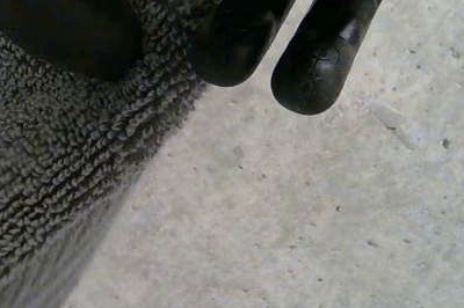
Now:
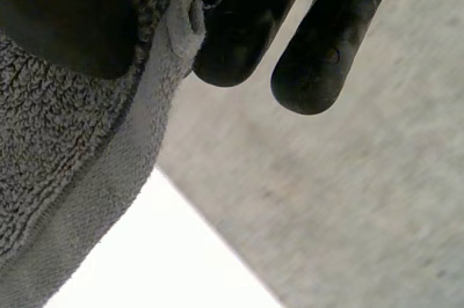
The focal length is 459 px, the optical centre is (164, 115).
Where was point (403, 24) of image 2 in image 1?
[323, 242]
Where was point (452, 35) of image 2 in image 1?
[372, 258]
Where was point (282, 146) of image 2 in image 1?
out of view
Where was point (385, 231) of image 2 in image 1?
out of view
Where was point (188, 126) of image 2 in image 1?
out of view
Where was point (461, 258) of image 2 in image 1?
out of view
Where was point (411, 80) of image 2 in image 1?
[333, 302]
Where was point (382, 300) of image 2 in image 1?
out of view
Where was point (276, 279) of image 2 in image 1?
out of view
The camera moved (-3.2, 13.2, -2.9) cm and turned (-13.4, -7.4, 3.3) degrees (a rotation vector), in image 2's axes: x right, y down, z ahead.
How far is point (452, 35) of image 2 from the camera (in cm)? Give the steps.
Match in image 1: (372, 258)
Lens distortion: too large to triangulate
Depth by eye ≈ 57.7 cm
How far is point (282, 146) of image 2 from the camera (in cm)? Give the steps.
Match in image 1: out of view, so can't triangulate
Depth by eye ≈ 67.5 cm
